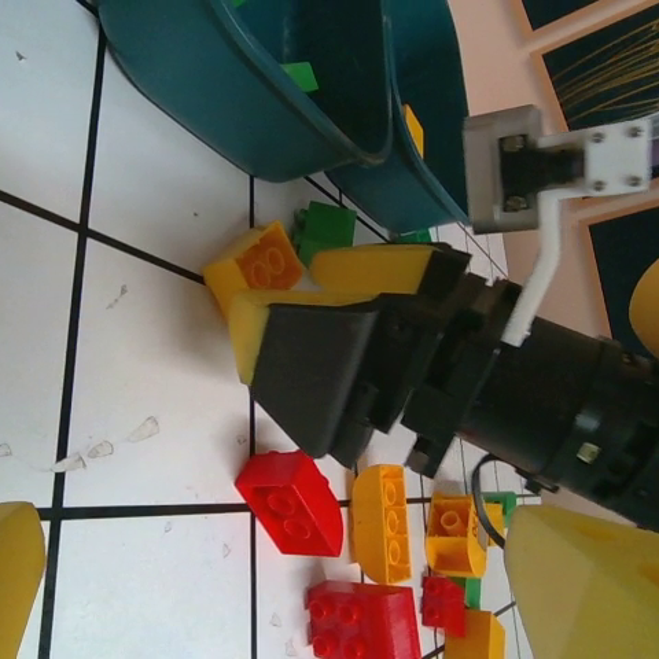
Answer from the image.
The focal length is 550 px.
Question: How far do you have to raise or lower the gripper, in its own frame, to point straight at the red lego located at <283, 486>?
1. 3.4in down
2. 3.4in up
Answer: 1.

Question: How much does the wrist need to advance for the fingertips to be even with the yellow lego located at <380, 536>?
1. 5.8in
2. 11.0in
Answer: 1.

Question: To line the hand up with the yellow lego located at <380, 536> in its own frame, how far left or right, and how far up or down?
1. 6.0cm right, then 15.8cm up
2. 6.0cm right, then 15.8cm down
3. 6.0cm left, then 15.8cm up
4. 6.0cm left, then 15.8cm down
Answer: 2.

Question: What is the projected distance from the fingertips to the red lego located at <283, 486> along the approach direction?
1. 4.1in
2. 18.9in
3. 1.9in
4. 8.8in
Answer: 1.

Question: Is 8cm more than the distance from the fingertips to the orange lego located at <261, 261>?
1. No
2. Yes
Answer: 1.

